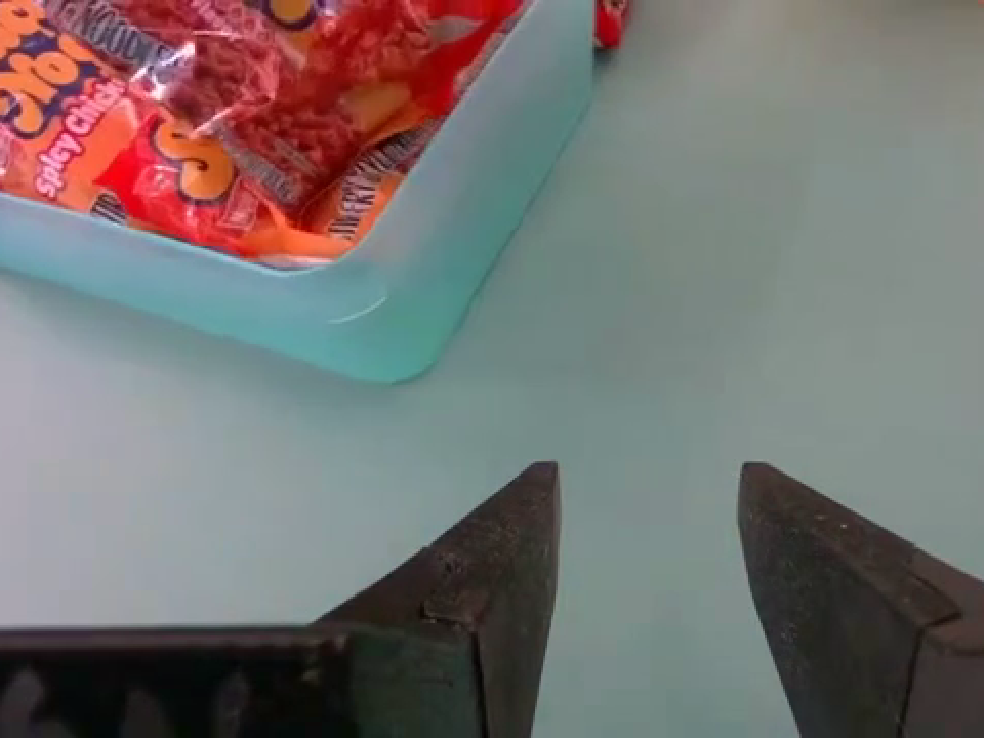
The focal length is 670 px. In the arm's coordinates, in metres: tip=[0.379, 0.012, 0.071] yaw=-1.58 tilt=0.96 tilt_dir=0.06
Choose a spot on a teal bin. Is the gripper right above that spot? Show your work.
Teal bin: at (441, 244)
Where the gripper would land: (656, 617)
Error right in the picture: about -0.058 m
Error up in the picture: about 0.099 m
Picture right, in the arm's axes = (cos(yaw), sin(yaw)) = (cos(-1.58), sin(-1.58)) = (-0.009, -1.000)
Picture up, in the arm's axes = (-sin(yaw), cos(yaw)) = (1.000, -0.009)
Move = error right * picture right + error up * picture up = -0.058 * (-0.009, -1.000) + 0.099 * (1.000, -0.009) = (0.100, 0.057) m
Target = tip + move = (0.379, 0.012) + (0.100, 0.057) = (0.479, 0.069) m
Length of the move = sqrt(0.100^2 + 0.057^2) = 0.115 m
Lined up (within 0.02 m)? 0.115 >= 0.02, so no
